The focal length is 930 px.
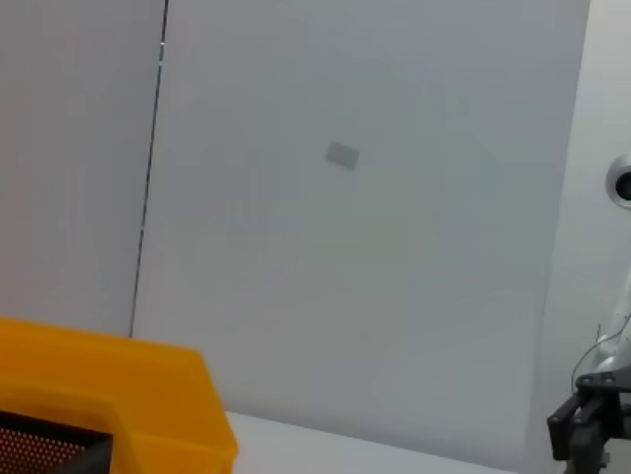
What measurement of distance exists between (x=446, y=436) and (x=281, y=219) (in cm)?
25.9

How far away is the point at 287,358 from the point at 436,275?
0.547 ft

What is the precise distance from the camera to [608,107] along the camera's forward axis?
2.659 metres

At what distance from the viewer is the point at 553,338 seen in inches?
108.18

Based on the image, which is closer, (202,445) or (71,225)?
(202,445)

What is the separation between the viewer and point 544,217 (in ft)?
2.776

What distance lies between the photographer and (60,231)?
78.5cm

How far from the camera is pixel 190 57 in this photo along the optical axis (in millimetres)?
900

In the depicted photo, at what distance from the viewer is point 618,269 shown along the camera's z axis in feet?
8.750

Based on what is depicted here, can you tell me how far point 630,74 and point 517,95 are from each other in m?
1.959

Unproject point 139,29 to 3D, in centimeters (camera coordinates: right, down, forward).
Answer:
(-16.3, -19.2, 86.3)

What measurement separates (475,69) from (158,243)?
0.350 metres

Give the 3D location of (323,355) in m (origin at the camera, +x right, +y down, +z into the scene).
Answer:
(0.007, 0.115, 0.900)

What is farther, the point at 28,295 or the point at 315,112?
the point at 315,112

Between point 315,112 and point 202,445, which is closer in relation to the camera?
point 202,445

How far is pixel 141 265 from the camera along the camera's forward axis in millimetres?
930

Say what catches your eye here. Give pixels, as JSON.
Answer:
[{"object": "bin", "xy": [20, 376]}]

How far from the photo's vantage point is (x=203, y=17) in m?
0.894
